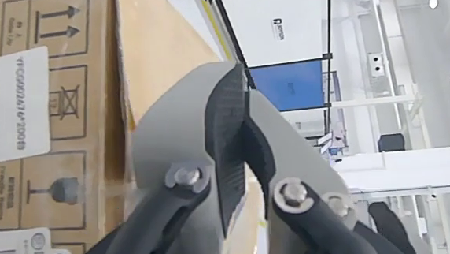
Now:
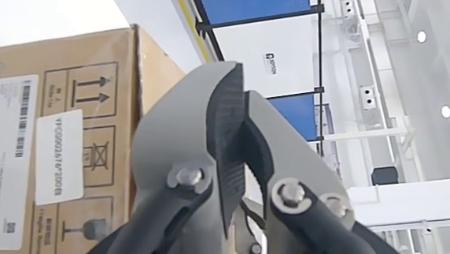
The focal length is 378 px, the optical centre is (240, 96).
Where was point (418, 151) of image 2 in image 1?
[425, 119]
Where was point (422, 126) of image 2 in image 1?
[431, 94]
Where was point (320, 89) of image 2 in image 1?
[328, 56]
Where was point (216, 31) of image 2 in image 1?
out of view
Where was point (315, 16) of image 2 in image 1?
out of view
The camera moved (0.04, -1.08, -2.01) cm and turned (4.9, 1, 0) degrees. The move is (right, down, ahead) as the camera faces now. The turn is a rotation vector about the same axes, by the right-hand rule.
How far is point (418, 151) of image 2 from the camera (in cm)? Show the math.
Match in image 1: (425, 119)
Lens distortion: small
Corrected for the turn = (425, 119) rotated by (-4.9, -1, 0) degrees = (418, 151)
Parallax in x = 418 - 418 = 0 px, too small to triangulate
Depth ~ 623.5 cm
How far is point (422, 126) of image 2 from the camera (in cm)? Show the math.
Match in image 1: (431, 94)
Lens distortion: small
Corrected for the turn = (431, 94) rotated by (-4.9, -1, 0) degrees = (423, 126)
Parallax in x = 423 - 422 = 1 px, too small to triangulate
Depth ~ 620.1 cm
